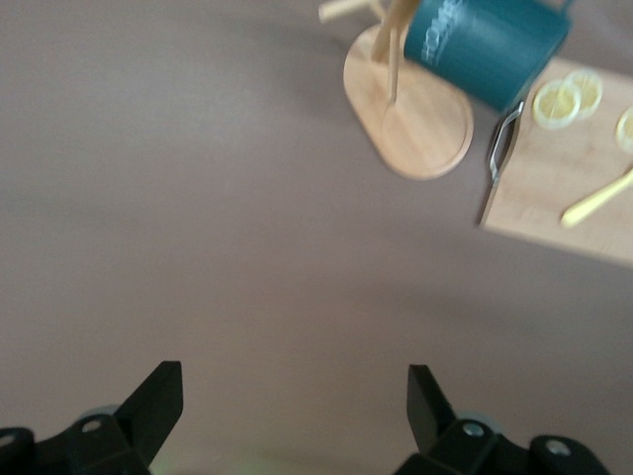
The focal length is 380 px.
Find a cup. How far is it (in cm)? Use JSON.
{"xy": [491, 47], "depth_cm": 26.9}
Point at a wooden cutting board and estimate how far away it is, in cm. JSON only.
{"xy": [555, 167], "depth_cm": 53.5}
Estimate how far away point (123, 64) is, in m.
0.524
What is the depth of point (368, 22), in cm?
51.5
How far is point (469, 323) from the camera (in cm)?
59.8
